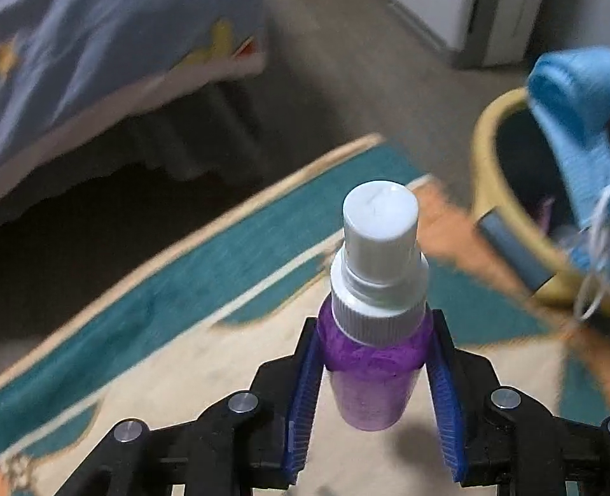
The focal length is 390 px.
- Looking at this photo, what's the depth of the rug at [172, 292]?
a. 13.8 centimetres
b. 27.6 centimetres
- b. 27.6 centimetres
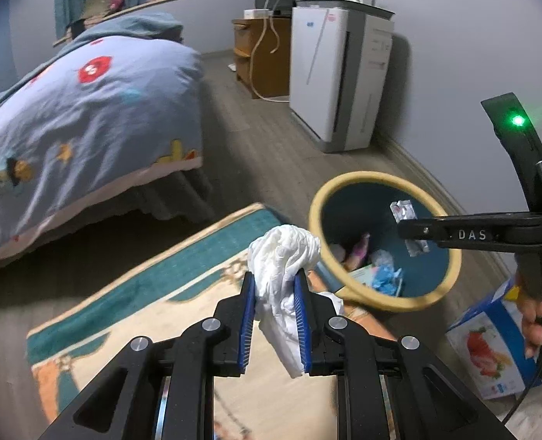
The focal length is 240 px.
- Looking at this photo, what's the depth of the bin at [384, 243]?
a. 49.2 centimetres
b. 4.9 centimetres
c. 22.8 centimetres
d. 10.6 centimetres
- a. 49.2 centimetres
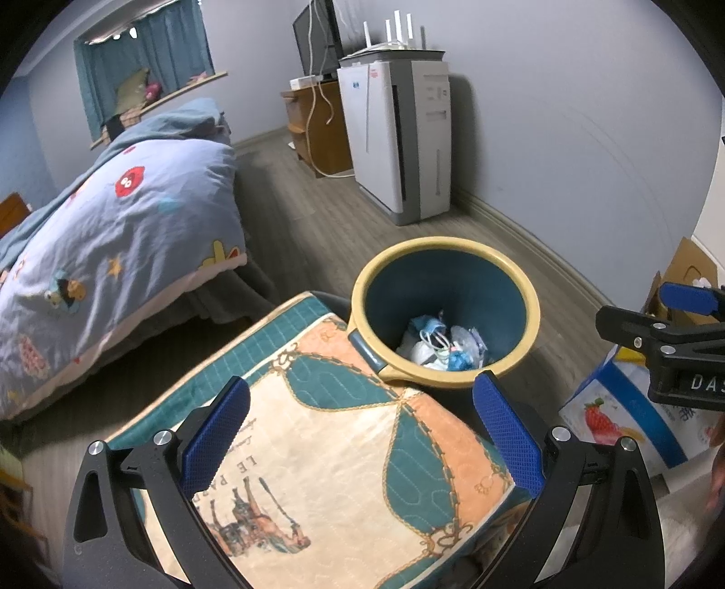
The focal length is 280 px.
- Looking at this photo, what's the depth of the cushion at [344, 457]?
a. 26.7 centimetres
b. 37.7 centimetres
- a. 26.7 centimetres
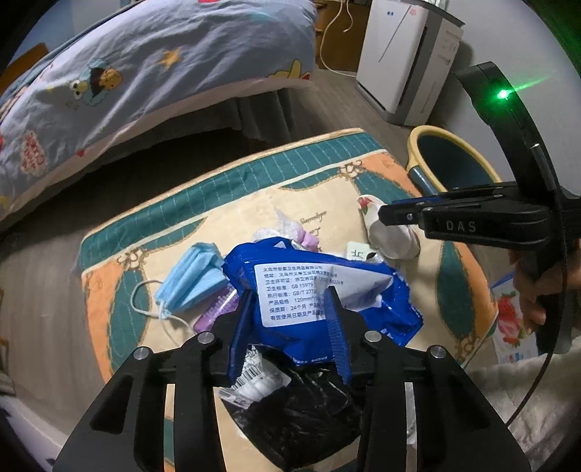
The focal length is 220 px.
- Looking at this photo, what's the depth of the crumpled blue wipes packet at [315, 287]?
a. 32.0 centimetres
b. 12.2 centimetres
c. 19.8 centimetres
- b. 12.2 centimetres
